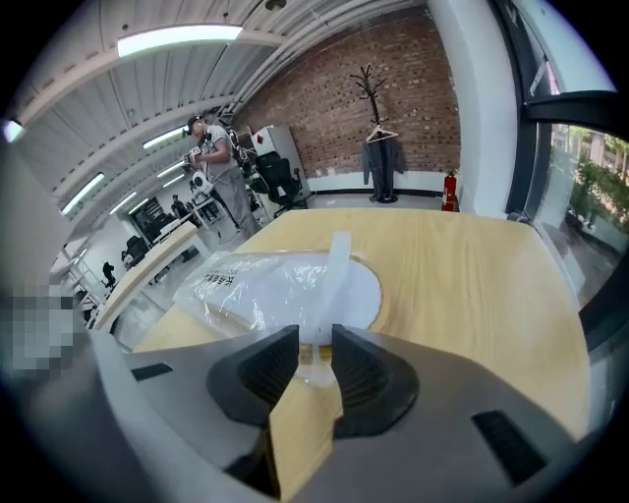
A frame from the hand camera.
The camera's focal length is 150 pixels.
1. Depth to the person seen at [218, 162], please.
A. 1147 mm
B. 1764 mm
A
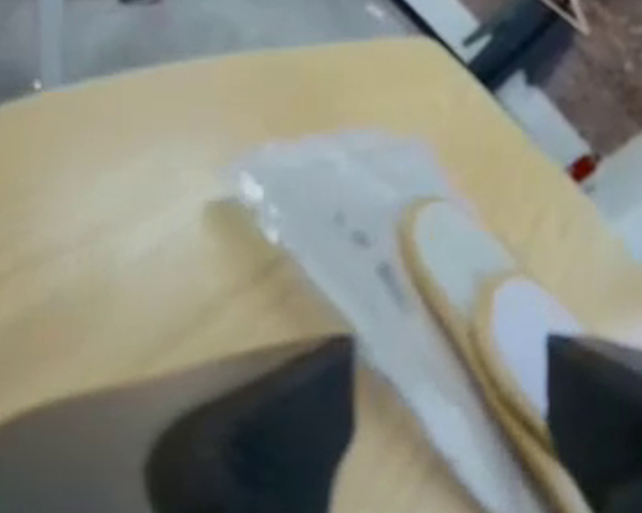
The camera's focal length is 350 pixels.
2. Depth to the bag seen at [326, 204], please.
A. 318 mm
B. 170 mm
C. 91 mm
B
